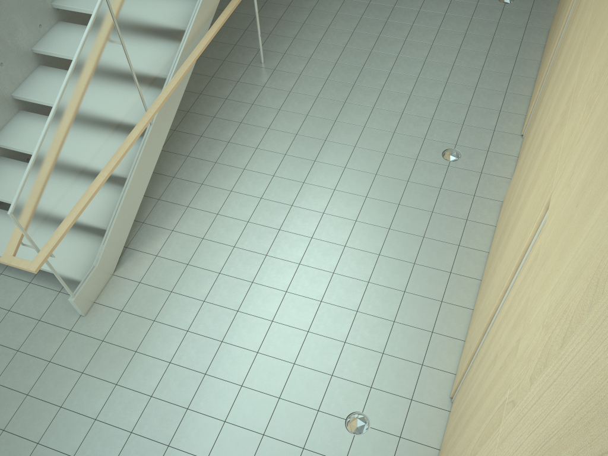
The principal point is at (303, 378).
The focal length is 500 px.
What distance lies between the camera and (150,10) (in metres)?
4.07

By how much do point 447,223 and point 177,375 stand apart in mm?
2803

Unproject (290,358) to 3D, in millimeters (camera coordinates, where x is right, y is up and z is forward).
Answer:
(-109, 168, 4097)

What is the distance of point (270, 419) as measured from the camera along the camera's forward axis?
3862 millimetres

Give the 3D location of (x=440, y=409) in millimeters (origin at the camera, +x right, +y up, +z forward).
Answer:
(1033, -235, 3825)

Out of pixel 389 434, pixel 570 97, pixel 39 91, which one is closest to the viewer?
pixel 570 97

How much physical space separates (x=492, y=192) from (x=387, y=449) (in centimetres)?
281

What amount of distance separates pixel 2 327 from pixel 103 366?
106cm

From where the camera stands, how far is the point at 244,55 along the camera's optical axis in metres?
6.00

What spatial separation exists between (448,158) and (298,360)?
8.90ft

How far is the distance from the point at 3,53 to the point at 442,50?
4608 mm

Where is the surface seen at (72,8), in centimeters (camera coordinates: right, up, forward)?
(-225, 360, 491)

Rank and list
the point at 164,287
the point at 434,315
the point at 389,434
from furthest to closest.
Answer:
the point at 164,287
the point at 434,315
the point at 389,434

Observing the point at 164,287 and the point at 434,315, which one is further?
the point at 164,287

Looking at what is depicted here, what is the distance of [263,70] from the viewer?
5.85 metres

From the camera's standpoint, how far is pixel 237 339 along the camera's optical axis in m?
4.20

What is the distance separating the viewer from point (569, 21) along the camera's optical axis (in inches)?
160

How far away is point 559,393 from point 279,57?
6241 mm

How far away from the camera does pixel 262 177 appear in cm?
506

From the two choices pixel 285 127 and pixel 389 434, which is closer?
pixel 389 434

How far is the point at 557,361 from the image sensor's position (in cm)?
119

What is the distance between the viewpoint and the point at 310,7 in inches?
252

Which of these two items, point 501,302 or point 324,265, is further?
point 324,265
